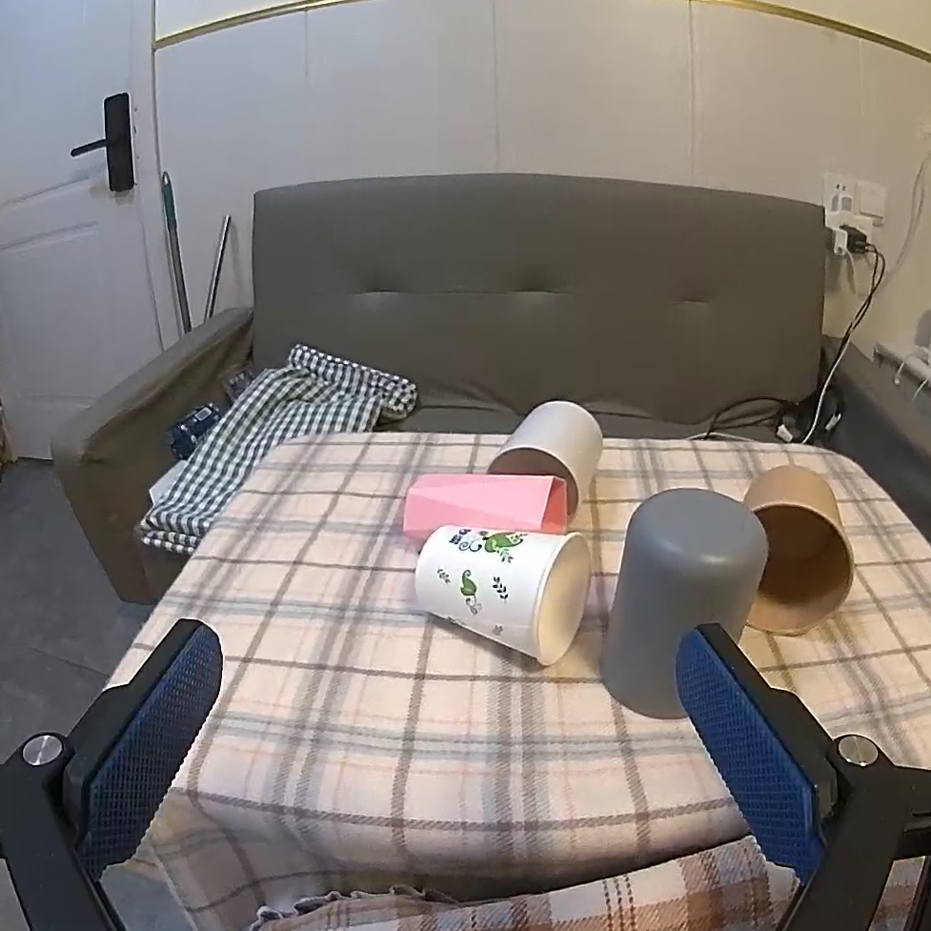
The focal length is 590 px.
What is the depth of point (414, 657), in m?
0.32
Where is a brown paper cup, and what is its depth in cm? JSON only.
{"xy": [810, 566], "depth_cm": 34.0}
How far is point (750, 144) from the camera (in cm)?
95.3
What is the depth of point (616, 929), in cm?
16.2
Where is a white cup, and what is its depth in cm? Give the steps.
Position in the image: (514, 587)
Endpoints: (490, 637), (510, 532)
Apparent span = √((510 − 490)² + (637 − 532)²) = 107 px
Physical span ≈ 5.7 cm
Depth = focal length × physical span / apparent span = 590 × 5.7 / 107 = 31.4 cm
